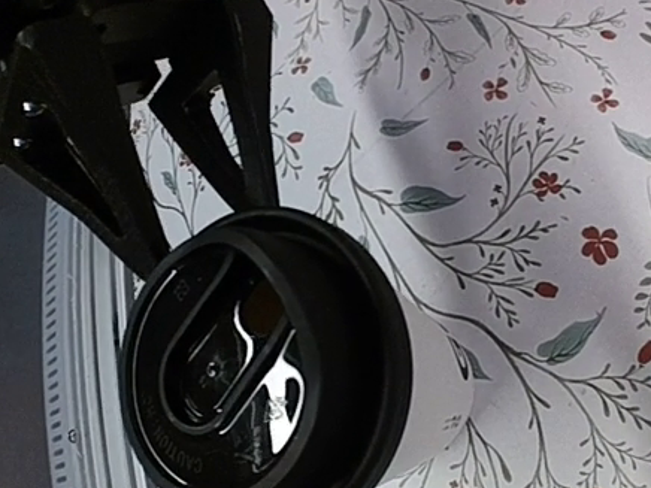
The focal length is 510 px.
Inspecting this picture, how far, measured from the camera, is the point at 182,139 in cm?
19.4

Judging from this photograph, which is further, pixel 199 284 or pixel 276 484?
pixel 199 284

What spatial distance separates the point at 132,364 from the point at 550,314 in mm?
156

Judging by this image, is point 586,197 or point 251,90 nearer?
point 251,90

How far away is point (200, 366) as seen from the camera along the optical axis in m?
0.124

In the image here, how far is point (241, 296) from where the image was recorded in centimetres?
12.3

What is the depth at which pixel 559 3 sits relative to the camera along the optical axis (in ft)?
0.740

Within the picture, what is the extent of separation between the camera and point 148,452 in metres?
0.122

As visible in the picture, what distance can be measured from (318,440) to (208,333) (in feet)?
0.142

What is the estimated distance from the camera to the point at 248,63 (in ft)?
0.536

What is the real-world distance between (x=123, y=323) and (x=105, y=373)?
0.040 metres

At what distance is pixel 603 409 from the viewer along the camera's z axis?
0.167 m

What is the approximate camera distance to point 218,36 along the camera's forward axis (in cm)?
16.5

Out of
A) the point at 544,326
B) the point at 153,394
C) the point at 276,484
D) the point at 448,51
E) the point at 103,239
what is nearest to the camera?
the point at 276,484

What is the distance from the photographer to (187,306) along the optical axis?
0.418 ft

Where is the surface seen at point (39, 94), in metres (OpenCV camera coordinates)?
(-0.080, -0.042, 0.123)

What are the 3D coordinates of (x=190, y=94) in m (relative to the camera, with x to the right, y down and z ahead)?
(-0.051, -0.057, 0.184)

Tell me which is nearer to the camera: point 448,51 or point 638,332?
point 638,332

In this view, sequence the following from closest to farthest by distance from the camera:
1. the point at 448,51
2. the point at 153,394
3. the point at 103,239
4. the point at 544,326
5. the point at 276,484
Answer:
the point at 276,484
the point at 153,394
the point at 103,239
the point at 544,326
the point at 448,51

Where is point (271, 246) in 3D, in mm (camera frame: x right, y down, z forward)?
(-12, 1, 113)

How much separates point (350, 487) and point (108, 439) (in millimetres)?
278

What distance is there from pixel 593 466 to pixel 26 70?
23.2 cm

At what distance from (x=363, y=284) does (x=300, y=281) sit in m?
0.015
